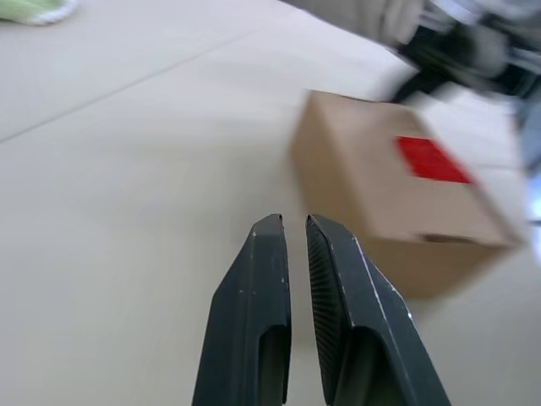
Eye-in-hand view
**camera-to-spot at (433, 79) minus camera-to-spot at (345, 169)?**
6.6 cm

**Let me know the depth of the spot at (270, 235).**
7.8 cm

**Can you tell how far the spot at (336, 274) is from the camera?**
6.6 cm

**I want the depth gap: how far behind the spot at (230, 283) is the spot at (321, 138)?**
16.4 cm

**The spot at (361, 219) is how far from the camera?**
17.3 cm

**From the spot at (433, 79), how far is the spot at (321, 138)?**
11.3 cm

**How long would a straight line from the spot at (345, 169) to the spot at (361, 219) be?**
3.7 cm

